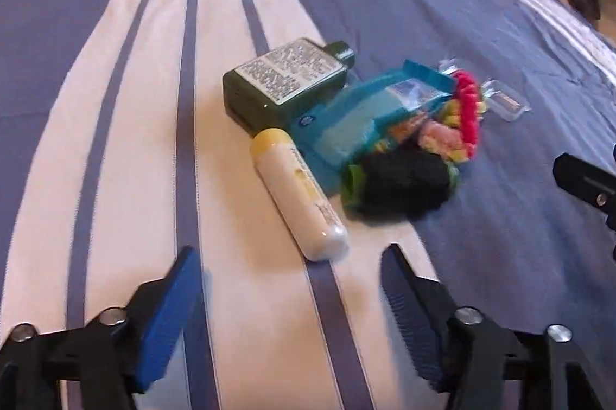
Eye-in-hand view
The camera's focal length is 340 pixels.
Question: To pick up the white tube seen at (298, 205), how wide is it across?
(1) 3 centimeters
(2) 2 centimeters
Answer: (2) 2 centimeters

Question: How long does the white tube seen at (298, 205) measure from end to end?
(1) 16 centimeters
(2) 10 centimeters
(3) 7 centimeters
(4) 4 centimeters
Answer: (3) 7 centimeters

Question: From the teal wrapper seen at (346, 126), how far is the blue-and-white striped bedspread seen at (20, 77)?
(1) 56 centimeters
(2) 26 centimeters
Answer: (2) 26 centimeters

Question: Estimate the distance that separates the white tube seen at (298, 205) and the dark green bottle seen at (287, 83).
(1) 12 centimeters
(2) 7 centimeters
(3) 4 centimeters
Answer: (2) 7 centimeters

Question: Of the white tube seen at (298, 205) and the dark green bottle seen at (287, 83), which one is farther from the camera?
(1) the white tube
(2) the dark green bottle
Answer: (2) the dark green bottle

